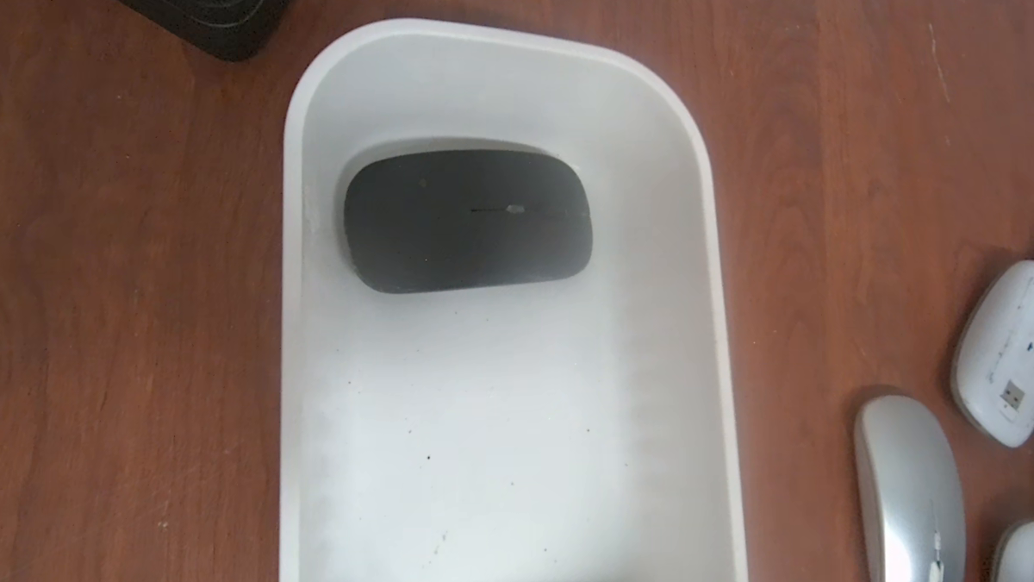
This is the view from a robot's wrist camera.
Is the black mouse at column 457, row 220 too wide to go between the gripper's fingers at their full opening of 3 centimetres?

yep

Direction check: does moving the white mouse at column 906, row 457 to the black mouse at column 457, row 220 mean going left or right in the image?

left

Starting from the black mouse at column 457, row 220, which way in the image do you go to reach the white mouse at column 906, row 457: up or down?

down

